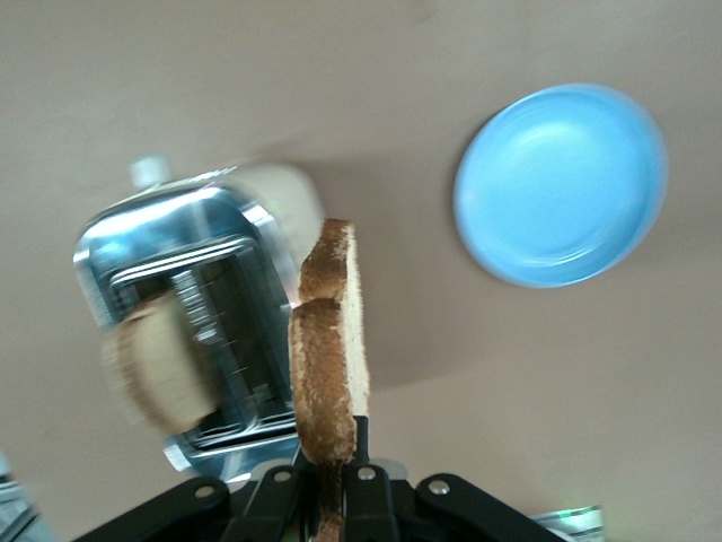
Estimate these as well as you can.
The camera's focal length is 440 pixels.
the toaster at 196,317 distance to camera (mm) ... 322
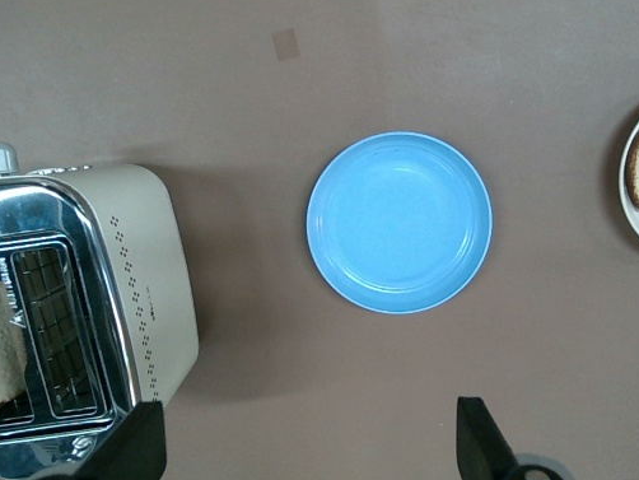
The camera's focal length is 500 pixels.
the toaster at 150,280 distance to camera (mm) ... 455
